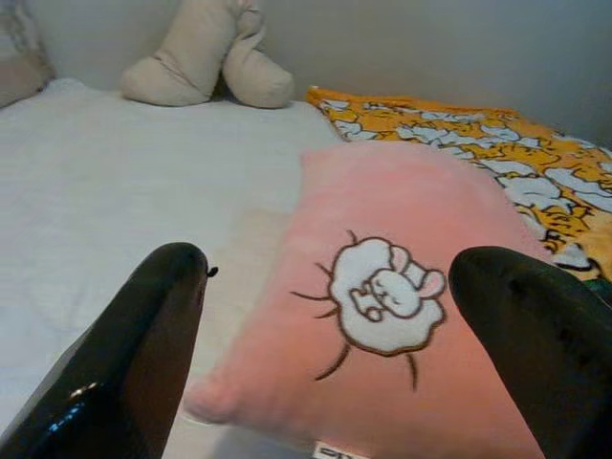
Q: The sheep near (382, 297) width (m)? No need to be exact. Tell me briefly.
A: The sheep near (382, 297) measures 0.07 m across.
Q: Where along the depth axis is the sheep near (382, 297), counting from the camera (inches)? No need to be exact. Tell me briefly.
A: The sheep near (382, 297) sits 9 in from the camera.
